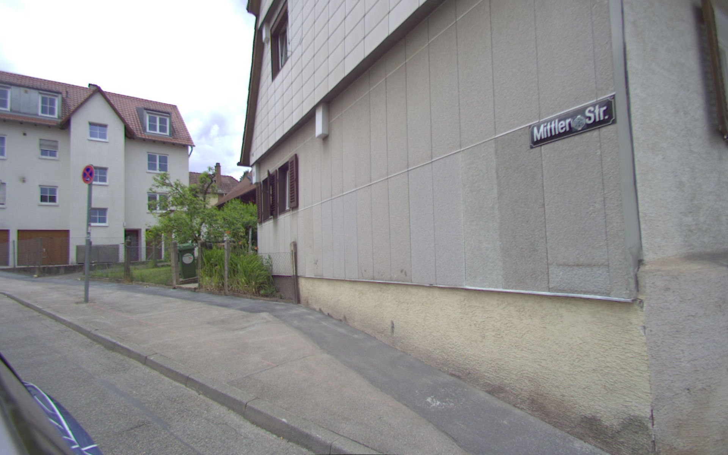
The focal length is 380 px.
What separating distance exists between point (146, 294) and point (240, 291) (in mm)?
3352

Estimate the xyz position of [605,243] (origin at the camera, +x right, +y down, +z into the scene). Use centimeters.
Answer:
(157, 11, 241)

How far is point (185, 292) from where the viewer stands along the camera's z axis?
9.56m

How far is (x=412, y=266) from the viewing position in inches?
164

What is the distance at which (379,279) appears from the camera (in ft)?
15.6

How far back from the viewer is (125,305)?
27.2 ft

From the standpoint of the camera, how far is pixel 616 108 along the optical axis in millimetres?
2321

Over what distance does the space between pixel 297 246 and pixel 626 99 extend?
596cm

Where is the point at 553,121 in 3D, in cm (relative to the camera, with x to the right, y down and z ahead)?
(140, -73, 271)

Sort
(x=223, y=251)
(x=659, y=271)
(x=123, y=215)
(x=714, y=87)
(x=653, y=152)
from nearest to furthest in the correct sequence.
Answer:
(x=659, y=271) → (x=653, y=152) → (x=714, y=87) → (x=223, y=251) → (x=123, y=215)

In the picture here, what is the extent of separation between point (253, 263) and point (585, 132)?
8.28m

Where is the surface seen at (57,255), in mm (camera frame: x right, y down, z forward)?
(-18382, 1724, 23081)

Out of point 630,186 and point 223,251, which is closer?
point 630,186

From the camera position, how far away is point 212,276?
9.08m

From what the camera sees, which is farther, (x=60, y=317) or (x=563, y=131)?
(x=60, y=317)

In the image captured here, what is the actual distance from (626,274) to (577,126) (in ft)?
3.20

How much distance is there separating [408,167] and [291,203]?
192 inches

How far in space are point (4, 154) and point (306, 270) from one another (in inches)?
989

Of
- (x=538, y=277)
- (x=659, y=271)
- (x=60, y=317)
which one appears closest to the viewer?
(x=659, y=271)

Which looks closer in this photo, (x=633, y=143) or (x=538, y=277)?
(x=633, y=143)

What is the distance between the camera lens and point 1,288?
40.2ft

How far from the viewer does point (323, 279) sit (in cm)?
627

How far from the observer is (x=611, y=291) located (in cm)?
234
